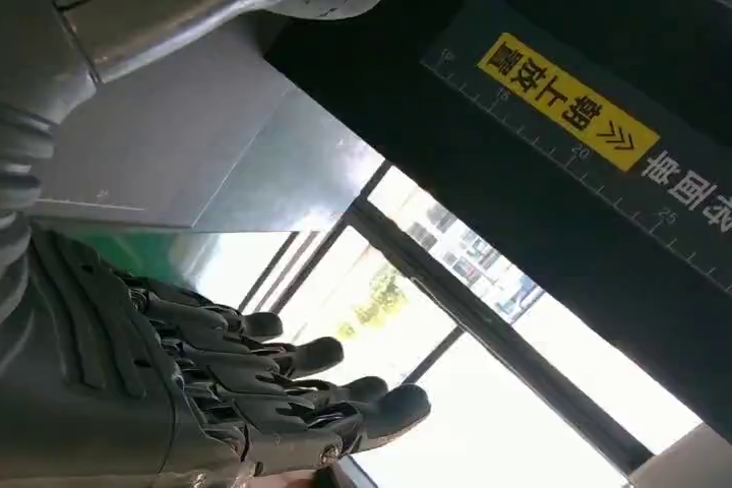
The true length of the yellow label near 551,90, not its pixel size, is 7.9 cm.
